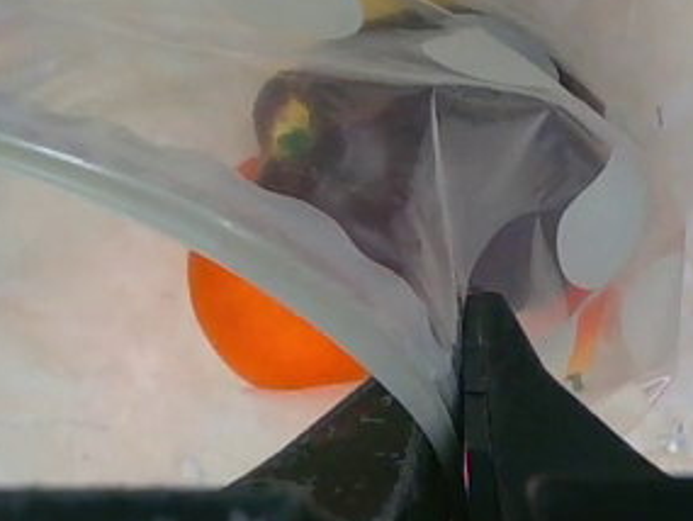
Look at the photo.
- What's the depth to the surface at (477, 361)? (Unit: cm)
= 10.9
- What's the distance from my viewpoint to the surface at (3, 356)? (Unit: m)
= 0.347
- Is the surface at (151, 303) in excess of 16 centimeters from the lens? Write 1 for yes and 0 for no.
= 1
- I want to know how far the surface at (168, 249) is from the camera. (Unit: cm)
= 33.9
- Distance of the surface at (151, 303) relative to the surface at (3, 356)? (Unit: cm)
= 5.3
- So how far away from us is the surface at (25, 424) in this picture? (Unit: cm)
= 35.0
